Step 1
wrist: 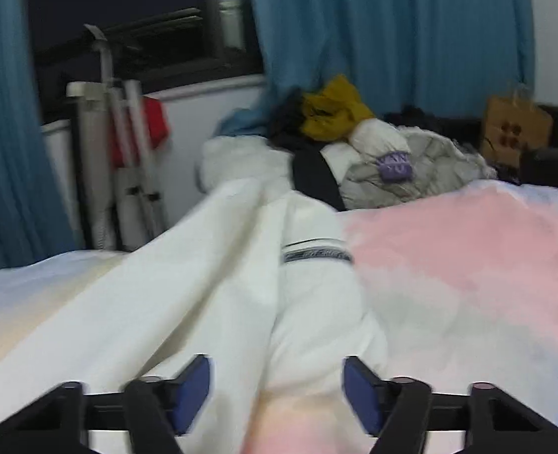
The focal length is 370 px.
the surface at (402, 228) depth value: 41.9 cm
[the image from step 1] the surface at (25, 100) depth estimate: 126.1 cm
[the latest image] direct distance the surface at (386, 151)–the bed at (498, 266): 69.8 cm
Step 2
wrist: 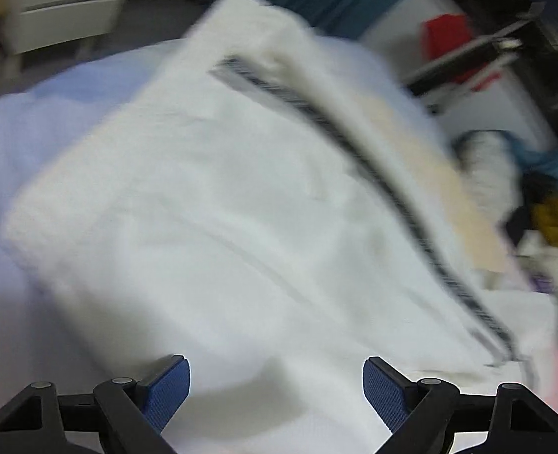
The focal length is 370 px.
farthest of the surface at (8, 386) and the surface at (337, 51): the surface at (337, 51)
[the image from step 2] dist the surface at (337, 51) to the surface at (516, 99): 130.5 cm
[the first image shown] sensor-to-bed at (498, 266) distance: 35.2 cm
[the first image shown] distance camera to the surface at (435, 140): 105.1 cm
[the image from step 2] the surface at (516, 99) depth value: 139.2 cm
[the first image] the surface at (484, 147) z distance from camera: 145.6 cm
